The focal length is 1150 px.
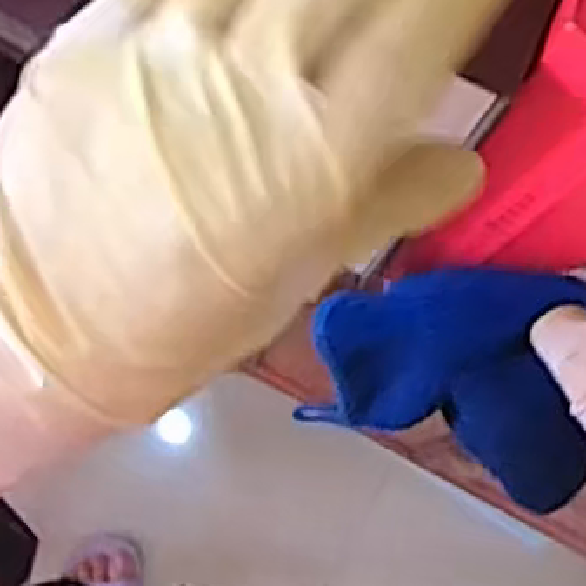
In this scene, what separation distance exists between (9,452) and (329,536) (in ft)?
4.186

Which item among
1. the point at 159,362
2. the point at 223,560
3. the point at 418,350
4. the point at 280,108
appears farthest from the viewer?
the point at 223,560

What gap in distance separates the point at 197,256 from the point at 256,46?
0.042 meters

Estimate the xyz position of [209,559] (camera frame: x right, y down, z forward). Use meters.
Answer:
(-0.113, 0.358, 1.546)

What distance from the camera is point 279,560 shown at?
151.1 cm

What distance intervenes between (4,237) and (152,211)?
3.9 centimetres

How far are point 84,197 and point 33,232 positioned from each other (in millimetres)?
16

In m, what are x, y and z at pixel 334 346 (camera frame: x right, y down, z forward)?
(0.018, 0.024, 0.512)

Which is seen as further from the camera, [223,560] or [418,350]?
[223,560]

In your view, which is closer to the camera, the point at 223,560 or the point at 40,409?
the point at 40,409

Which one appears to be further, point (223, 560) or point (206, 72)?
point (223, 560)

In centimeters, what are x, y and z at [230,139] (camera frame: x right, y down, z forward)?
(-1.2, -2.9, 21.8)

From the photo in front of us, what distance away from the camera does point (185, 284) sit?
22.6 cm

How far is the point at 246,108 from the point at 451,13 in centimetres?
4.3

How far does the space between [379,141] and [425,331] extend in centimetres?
25.4

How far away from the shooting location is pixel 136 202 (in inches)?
8.84

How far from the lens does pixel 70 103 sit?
22.9 cm

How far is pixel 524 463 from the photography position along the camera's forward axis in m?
0.484

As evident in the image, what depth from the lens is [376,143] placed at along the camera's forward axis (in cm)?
22.0

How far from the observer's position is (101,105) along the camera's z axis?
0.225 meters

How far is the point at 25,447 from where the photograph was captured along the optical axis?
0.254m

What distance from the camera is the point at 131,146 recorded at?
0.222 m

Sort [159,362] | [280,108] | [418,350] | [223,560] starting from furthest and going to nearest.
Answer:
[223,560] → [418,350] → [159,362] → [280,108]
